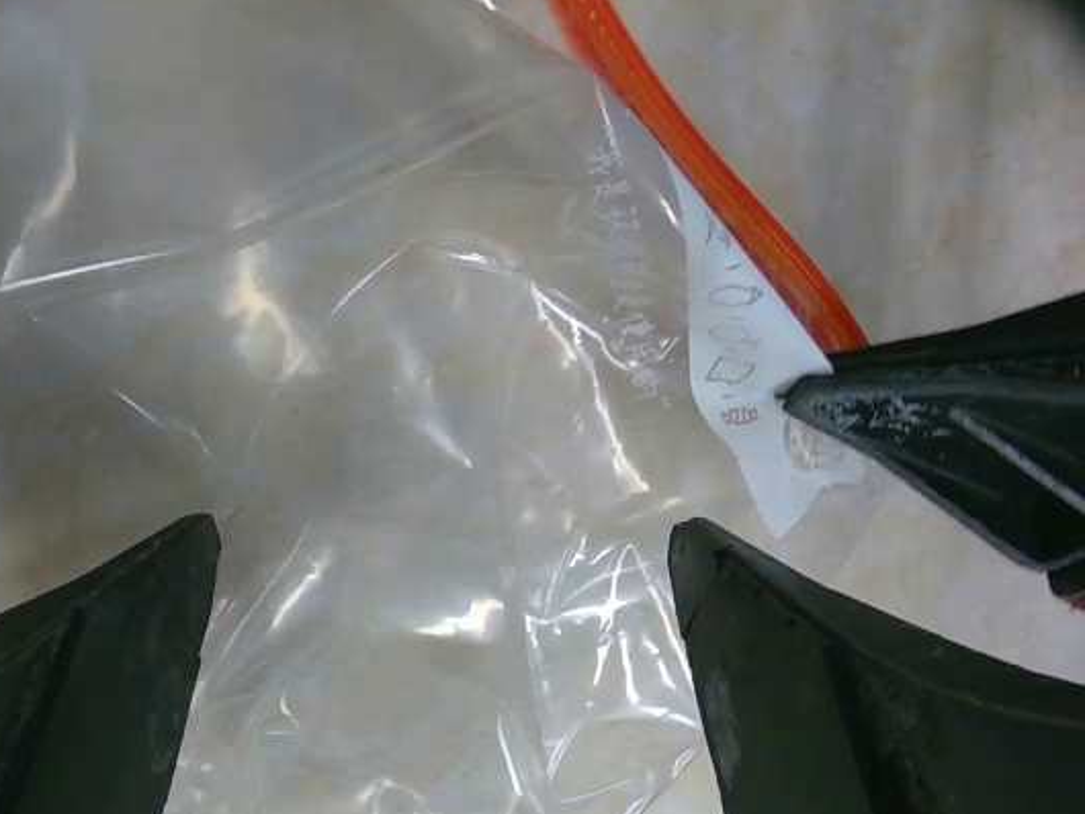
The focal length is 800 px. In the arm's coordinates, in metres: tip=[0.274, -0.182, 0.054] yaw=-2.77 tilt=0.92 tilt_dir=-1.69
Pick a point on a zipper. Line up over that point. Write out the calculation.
Zipper: at (596, 31)
Spot straight below the gripper: (355, 507)
Offset right in the picture: about 0.065 m
Offset up in the picture: about 0.116 m
Picture right, in the arm's axes = (cos(yaw), sin(yaw)) = (cos(-2.77), sin(-2.77)) = (-0.932, -0.363)
Picture up, in the arm's axes = (-sin(yaw), cos(yaw)) = (0.363, -0.932)
Move = offset right * picture right + offset up * picture up = 0.065 * (-0.932, -0.363) + 0.116 * (0.363, -0.932) = (-0.018, -0.132) m
Target = tip + move = (0.274, -0.182) + (-0.018, -0.132) = (0.256, -0.314) m
Length of the move = sqrt((-0.018)^2 + (-0.132)^2) = 0.133 m
Lined up before moving (within 0.02 m)? 0.133 >= 0.02, so no
